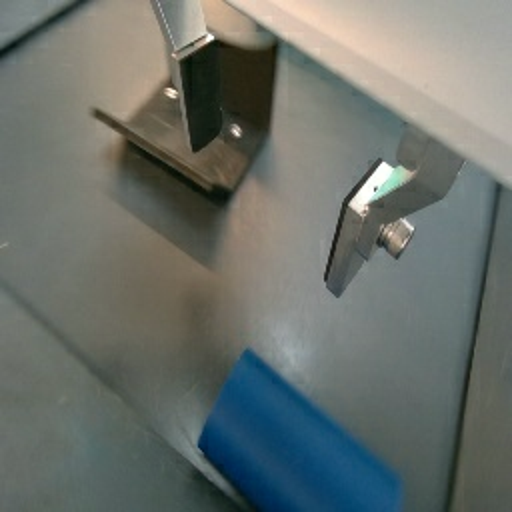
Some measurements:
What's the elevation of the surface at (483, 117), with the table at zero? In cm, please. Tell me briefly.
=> It's 17.4cm up.
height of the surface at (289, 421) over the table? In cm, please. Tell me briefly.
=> It's 3.6cm up.
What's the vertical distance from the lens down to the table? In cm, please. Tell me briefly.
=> It's 21.0cm up.
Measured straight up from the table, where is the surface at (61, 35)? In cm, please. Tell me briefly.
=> Its height is 0.0cm.
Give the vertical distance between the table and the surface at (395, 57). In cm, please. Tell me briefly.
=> It's 17.4cm up.
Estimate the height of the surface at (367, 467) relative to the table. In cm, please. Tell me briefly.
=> It's 3.3cm up.
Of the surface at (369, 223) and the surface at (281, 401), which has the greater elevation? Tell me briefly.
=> It's the surface at (369, 223).
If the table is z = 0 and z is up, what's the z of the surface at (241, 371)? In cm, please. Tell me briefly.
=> It's 3.4cm up.
